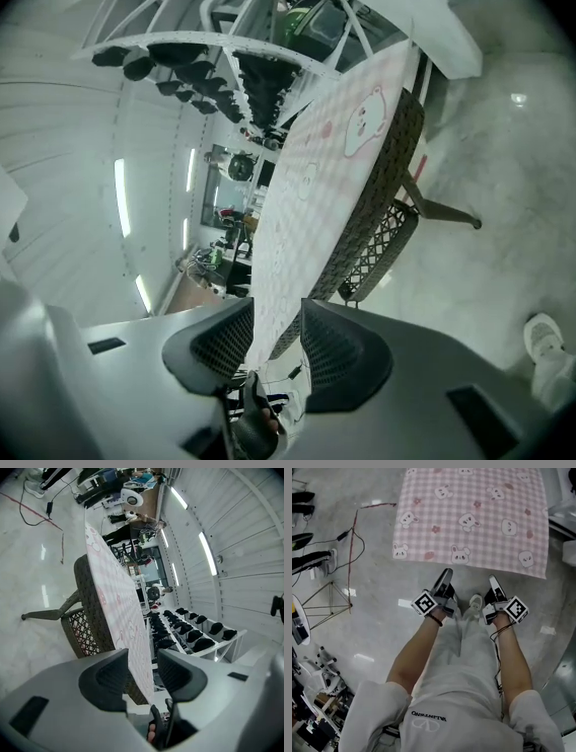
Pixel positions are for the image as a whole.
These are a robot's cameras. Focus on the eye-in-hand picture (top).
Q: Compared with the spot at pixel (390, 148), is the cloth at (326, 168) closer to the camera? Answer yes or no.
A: No
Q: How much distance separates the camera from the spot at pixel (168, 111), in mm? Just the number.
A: 2032
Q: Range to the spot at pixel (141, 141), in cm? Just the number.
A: 171.2
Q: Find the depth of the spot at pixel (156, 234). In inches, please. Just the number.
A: 121.6
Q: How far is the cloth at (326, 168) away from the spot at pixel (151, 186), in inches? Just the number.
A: 148.7
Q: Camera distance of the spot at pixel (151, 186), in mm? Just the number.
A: 2449
